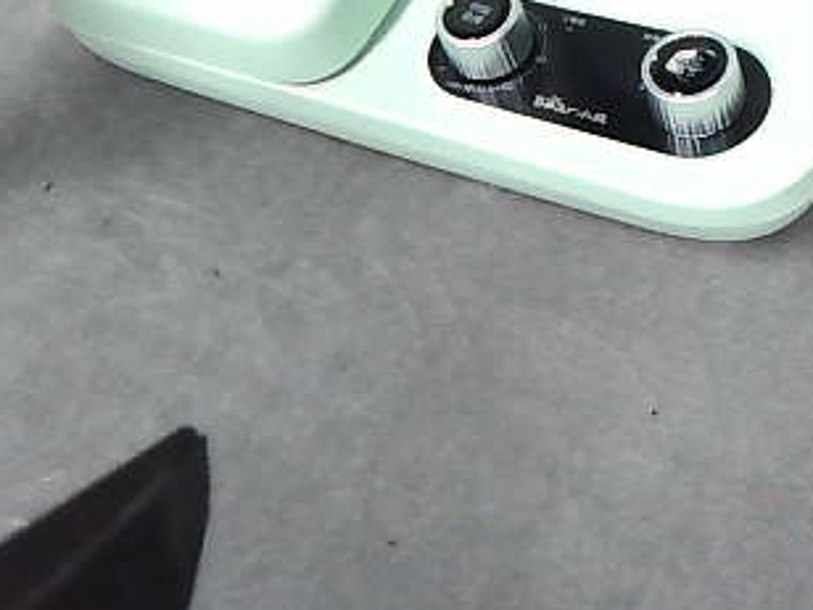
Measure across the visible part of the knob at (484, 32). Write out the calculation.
Actual size ≈ 3.1 cm
Opposite edges: (447, 51), (523, 14)
Size in the image = √((523 − 447)² + (51 − 14)²) = 85 px
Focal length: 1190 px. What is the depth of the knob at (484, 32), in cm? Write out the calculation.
Depth = focal length × actual size / size in the image = 1190 × 3.1 / 85 = 43.4 cm
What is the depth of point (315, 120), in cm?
48.4
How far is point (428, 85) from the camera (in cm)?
45.2
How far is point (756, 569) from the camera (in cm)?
37.6
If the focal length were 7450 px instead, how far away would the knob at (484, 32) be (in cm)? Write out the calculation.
Depth = focal length × actual size / size in the image = 7450 × 3.1 / 85 = 271.7 cm
